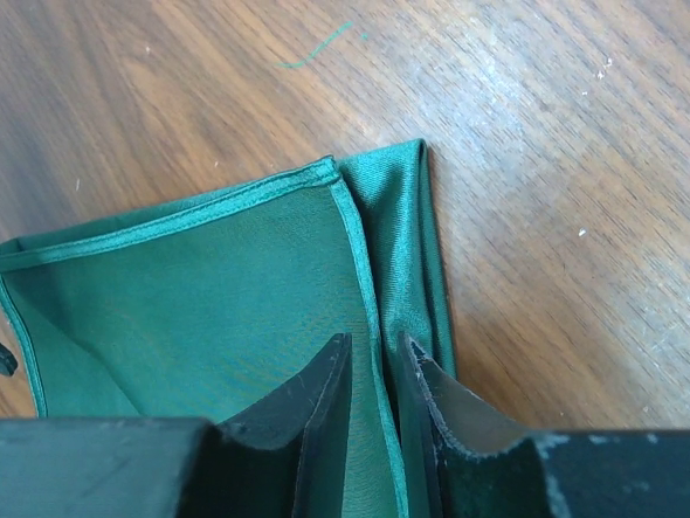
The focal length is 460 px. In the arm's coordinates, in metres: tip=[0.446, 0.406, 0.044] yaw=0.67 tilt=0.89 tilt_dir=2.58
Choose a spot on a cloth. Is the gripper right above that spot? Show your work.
Cloth: pixel (184, 306)
Going straight down, the gripper lands at: (396, 332)
Error right in the picture ≈ -0.100 m
Error up in the picture ≈ 0.006 m
Picture right, in the arm's axes = (cos(yaw), sin(yaw)) = (cos(0.67), sin(0.67)) = (0.784, 0.621)
Picture up, in the arm's axes = (-sin(yaw), cos(yaw)) = (-0.621, 0.784)
Move = error right × picture right + error up × picture up = -0.100 × (0.784, 0.621) + 0.006 × (-0.621, 0.784) = (-0.082, -0.057) m
New position = tip + move = (0.446, 0.406) + (-0.082, -0.057) = (0.364, 0.349) m
Length of the move = √((-0.082)² + (-0.057)²) = 0.100 m
Lined up (within 0.02 m)? 0.100 ≥ 0.02, so no
